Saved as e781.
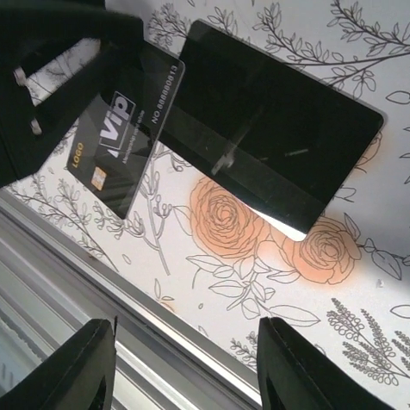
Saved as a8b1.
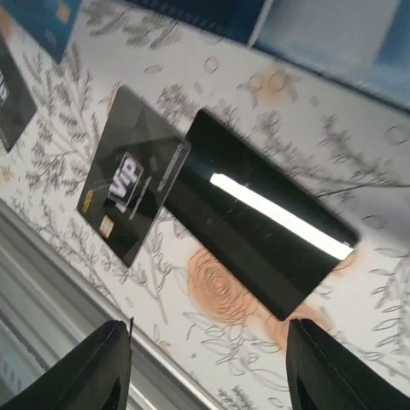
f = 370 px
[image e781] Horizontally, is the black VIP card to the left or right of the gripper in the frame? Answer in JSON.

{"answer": "left"}

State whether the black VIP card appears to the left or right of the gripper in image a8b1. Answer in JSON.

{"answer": "left"}

